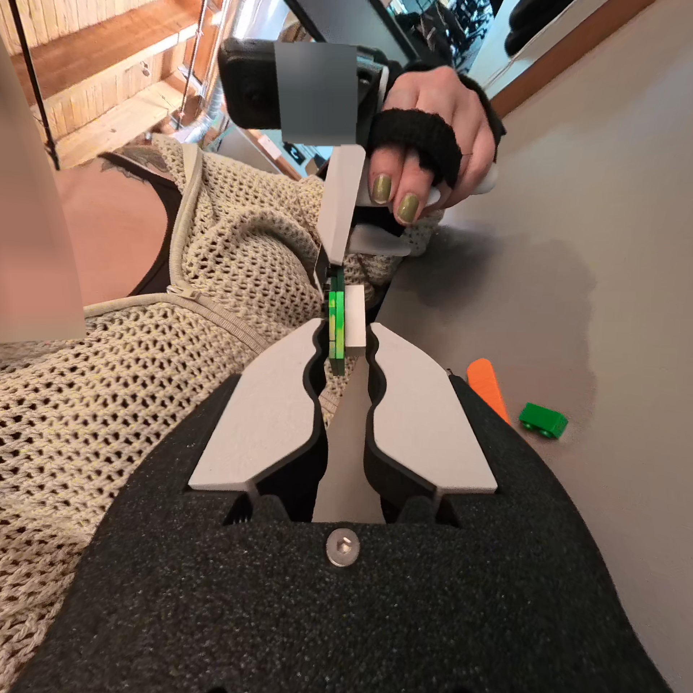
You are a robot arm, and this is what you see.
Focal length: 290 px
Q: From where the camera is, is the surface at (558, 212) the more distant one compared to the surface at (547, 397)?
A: yep
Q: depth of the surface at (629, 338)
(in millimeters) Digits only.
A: 135
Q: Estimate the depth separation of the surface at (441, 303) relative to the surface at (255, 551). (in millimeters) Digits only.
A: 212
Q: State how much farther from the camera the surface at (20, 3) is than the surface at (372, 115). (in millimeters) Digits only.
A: 2273
